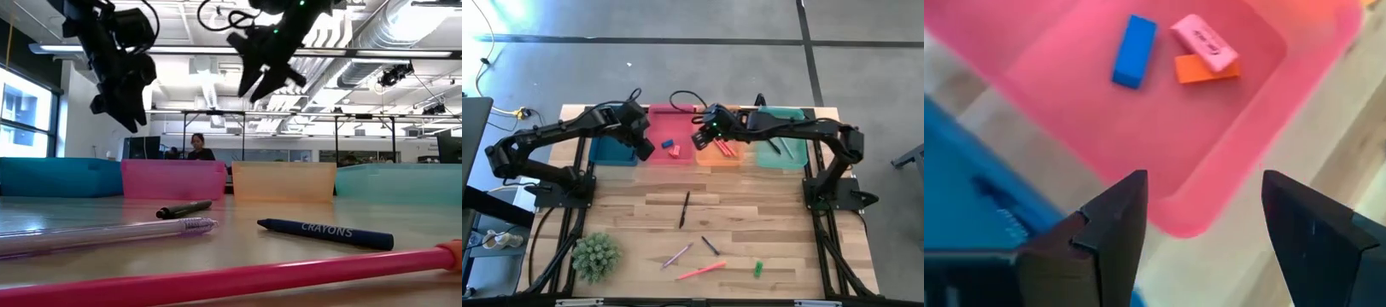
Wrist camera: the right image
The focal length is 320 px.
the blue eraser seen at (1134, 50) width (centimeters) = 2.3
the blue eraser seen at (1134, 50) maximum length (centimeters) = 5.1
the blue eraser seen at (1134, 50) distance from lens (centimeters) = 22.5
